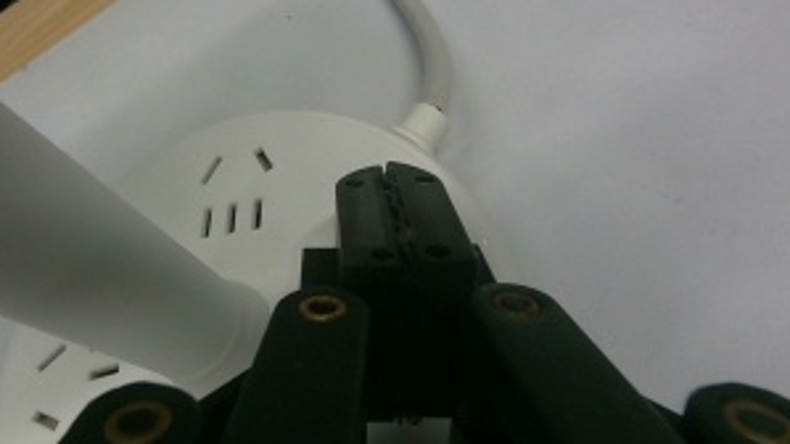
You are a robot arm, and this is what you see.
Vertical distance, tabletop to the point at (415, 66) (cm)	0.0
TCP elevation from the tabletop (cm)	3.2
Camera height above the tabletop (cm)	13.2
